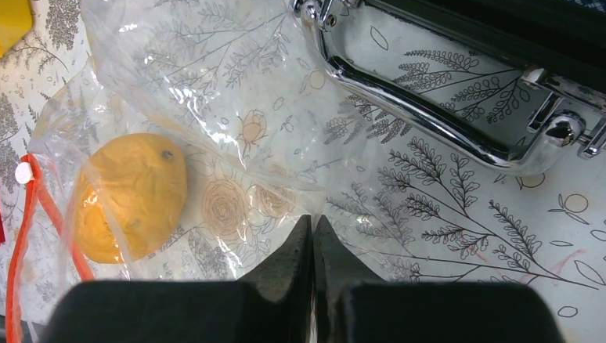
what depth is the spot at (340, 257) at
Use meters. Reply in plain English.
Measured from the camera, the spot at (340, 257) is 0.096 meters away.
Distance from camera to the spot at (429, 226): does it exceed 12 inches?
no
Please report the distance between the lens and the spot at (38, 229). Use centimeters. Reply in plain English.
In this image, the depth of the spot at (38, 229) is roughly 35.2 centimeters.
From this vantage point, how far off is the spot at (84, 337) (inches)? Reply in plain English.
Along the camera's viewing axis, the spot at (84, 337) is 1.2 inches out.
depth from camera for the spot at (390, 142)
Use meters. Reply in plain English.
The spot at (390, 142) appears at a camera distance of 0.151 meters.
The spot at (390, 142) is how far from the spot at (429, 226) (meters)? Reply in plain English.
Going straight from the spot at (429, 226) to the spot at (390, 142) covers 0.041 meters.
